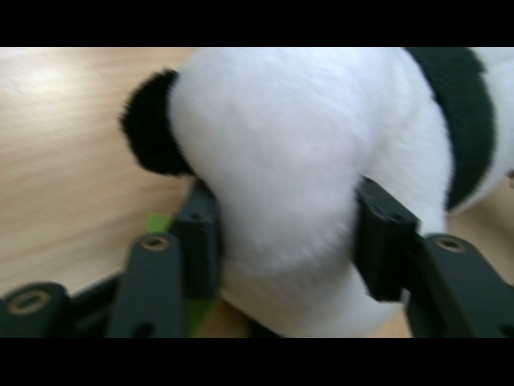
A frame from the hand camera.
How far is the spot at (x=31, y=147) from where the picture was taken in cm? 14.3 centimeters
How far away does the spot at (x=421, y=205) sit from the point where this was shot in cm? 10.1 centimeters
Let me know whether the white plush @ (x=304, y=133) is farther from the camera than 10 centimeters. no
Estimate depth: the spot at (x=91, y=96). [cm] 18.1 centimeters
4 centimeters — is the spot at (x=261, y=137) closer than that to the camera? no
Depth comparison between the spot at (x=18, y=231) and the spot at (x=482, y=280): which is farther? the spot at (x=18, y=231)
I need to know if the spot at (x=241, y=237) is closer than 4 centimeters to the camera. no
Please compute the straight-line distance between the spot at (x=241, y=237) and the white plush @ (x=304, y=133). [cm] 3.9 centimeters
